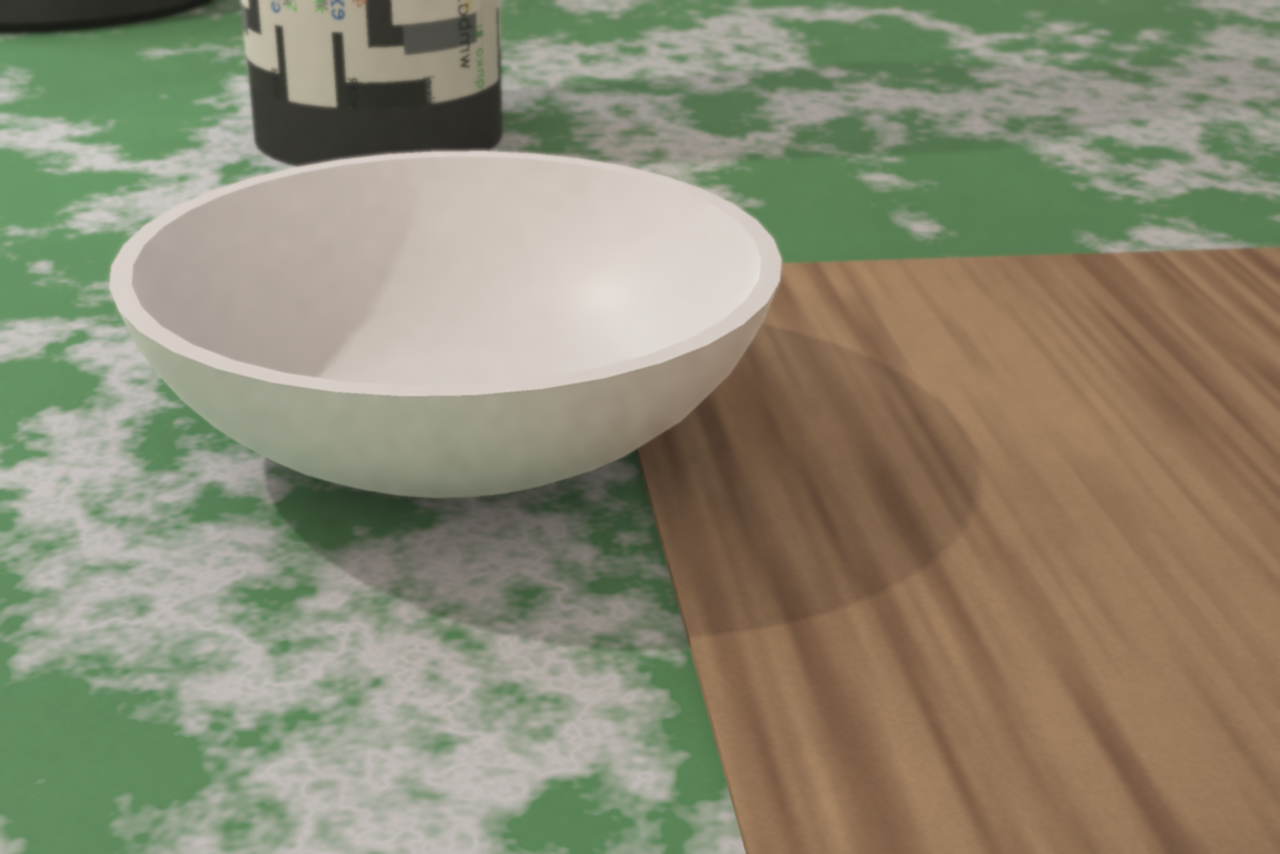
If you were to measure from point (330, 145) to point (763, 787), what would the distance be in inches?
8.92

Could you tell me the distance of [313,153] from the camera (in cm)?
36.9

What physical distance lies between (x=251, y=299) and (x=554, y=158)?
57mm

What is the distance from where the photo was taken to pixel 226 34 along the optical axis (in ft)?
1.569

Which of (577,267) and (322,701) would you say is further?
(577,267)

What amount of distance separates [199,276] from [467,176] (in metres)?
0.051

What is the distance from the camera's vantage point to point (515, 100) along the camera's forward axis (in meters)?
0.423

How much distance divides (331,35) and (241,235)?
4.04 inches

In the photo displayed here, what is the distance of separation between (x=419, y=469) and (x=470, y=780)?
0.149 ft

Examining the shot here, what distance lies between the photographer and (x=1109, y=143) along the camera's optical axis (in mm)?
398

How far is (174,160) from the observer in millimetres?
375

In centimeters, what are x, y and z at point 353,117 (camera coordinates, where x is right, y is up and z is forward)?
(-6.3, 6.8, 36.3)

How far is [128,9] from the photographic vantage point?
481mm

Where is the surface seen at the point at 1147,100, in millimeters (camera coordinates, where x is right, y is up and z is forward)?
(132, 85, 432)

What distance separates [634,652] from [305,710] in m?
0.041

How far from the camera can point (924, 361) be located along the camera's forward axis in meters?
0.281

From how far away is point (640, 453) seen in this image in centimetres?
25.0

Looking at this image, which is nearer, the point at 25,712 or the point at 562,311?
the point at 25,712

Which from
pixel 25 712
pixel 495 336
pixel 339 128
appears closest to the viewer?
pixel 25 712

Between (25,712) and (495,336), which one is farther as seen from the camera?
(495,336)

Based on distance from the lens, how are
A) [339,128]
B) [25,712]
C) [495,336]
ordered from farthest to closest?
[339,128]
[495,336]
[25,712]

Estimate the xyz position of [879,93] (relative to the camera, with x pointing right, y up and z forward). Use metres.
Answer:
(0.062, 0.087, 0.434)

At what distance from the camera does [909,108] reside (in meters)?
0.422
